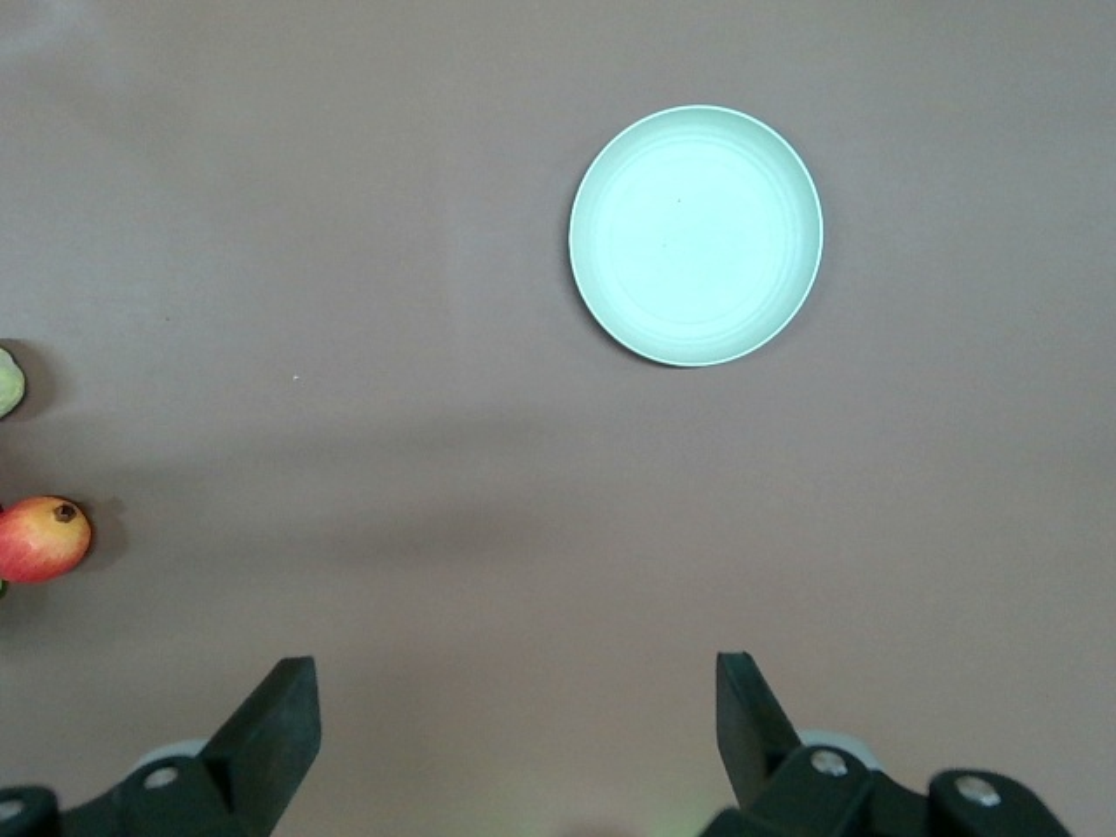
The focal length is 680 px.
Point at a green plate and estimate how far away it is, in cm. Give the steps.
Position in the image: (696, 234)
Edges: (695, 107), (695, 367)
Span in the image = 367 - 107 = 260 px
True span ≈ 22.7 cm
Distance = focal length × true span / span in the image = 680 × 22.7 / 260 = 59.4 cm
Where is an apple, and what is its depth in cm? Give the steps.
Position in the image: (37, 536)
Edges: (47, 496), (47, 579)
Span in the image = 579 - 496 = 83 px
True span ≈ 7.5 cm
Distance = focal length × true span / span in the image = 680 × 7.5 / 83 = 61.4 cm
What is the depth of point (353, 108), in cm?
59.8
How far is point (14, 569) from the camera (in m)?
0.590
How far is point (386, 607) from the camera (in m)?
0.666
